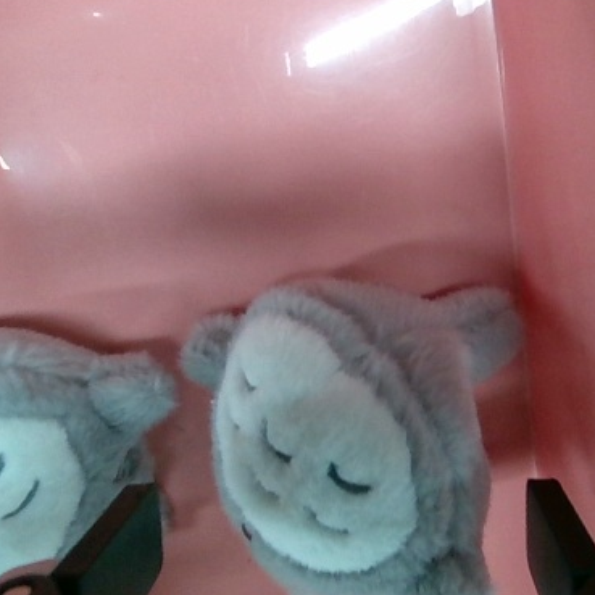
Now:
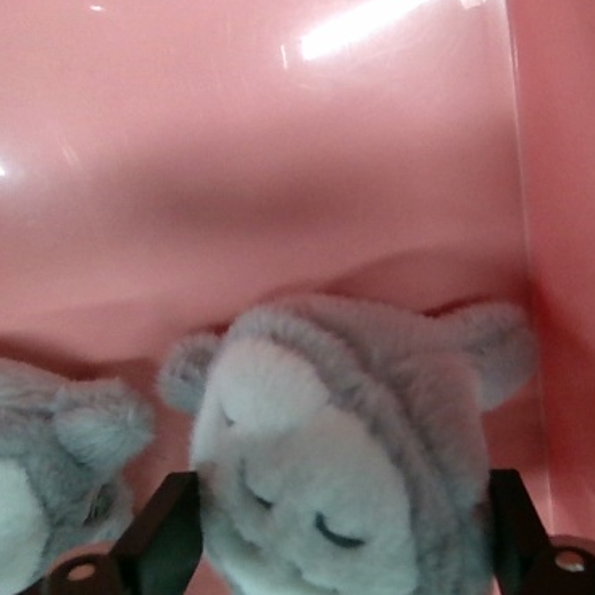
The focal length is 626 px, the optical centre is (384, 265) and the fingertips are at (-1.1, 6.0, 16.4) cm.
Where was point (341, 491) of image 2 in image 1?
[351, 444]
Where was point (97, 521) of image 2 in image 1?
[124, 481]
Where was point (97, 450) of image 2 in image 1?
[127, 414]
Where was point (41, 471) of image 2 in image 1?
[78, 431]
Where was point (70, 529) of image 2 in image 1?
[102, 485]
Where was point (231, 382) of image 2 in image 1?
[252, 353]
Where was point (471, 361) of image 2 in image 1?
[463, 337]
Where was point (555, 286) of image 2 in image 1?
[537, 273]
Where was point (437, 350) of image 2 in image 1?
[433, 327]
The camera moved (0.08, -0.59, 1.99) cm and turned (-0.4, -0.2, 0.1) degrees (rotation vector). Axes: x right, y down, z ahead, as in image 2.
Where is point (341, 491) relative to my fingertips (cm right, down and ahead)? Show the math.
Match in image 1: (351, 444)
Lens distortion: small
Without the rotation = (351, 444) rotated by (0.4, 0.2, -0.1) degrees = (354, 439)
Disparity in y = 439 − 491 = -52 px
Pixels from centre = 439 − 265 = 174 px
Depth = (focal length × move down − pixels from centre × move ahead) ÷ disparity = (626 × (-0.59) − 174 × 1.99) ÷ (-52) = (-369.34 − 346.26) ÷ (-52) = -715.6 ÷ (-52) = 13.8 cm
Right of the camera = (x − centre x) × depth ÷ focal length = (341 − 384) × 13.8 ÷ 626 = -0.9 cm
Down from the camera = (y − centre y) × depth ÷ focal length = (491 − 265) × 13.8 ÷ 626 = 5.0 cm
From the fingertips = (right, down, depth) − fingertips = (-0.9, 5.0, 13.8) − (-1.1, 6.0, 16.4) = (0.2, -1.0, -2.6) cm
Between the fingers? maybe
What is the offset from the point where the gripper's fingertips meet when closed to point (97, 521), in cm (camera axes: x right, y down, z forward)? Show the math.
Match in image 1: (124, 481)
Lens distortion: small
Without the rotation = (124, 481) rotated by (0.4, 0.2, -0.1) degrees = (128, 476)
Disparity in y = 476 − 521 = -45 px
Pixels from centre = 476 − 265 = 211 px
Depth = (focal length × move down − pixels from centre × move ahead) ÷ disparity = (626 × (-0.59) − 211 × 1.99) ÷ (-45) = (-369.34 − 419.89) ÷ (-45) = -789.23 ÷ (-45) = 17.5 cm
Right of the camera = (x − centre x) × depth ÷ focal length = (97 − 384) × 17.5 ÷ 626 = -8.0 cm
Down from the camera = (y − centre y) × depth ÷ focal length = (521 − 265) × 17.5 ÷ 626 = 7.2 cm
From the fingertips = (right, down, depth) − fingertips = (-8.0, 7.2, 17.5) − (-1.1, 6.0, 16.4) = (-6.9, 1.2, 1.1) cm
Between the fingers? no
